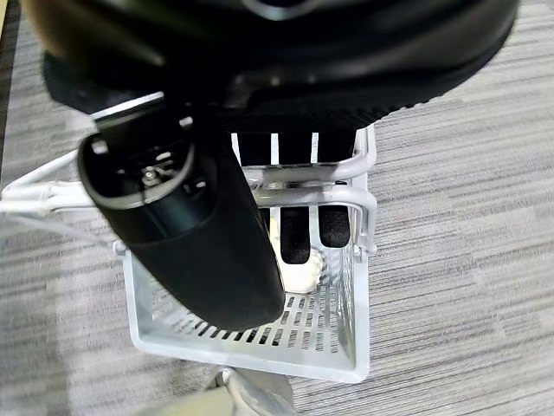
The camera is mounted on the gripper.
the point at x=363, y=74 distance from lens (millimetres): 51
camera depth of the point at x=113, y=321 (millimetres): 592
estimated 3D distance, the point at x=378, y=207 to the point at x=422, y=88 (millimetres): 627
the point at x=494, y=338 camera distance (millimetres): 555
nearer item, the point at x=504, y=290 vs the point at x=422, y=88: point at x=422, y=88
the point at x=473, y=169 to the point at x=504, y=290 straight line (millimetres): 294
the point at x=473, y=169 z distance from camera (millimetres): 660
